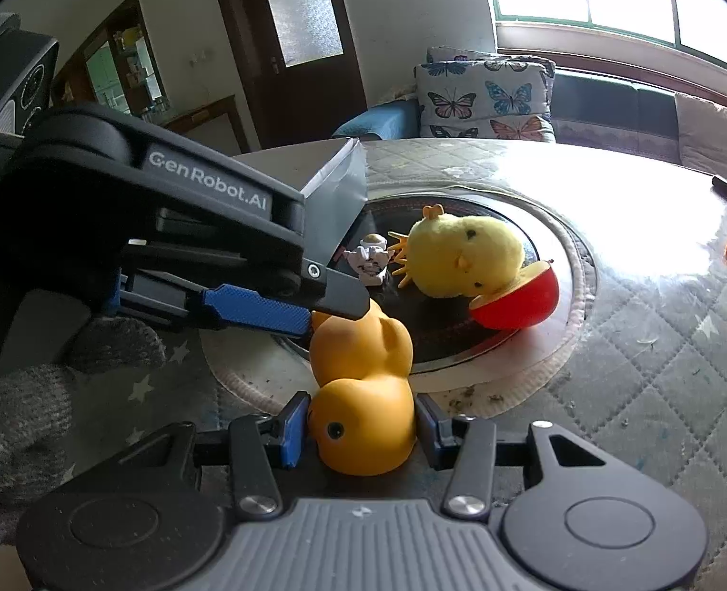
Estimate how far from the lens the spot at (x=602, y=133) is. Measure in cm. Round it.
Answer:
127 cm
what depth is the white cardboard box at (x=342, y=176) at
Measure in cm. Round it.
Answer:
29 cm
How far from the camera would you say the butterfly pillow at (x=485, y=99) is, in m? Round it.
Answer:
1.28 m
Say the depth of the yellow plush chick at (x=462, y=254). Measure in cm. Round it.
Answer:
19 cm
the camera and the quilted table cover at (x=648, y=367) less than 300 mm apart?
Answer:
yes
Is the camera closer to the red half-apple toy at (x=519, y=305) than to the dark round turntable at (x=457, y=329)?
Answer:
yes
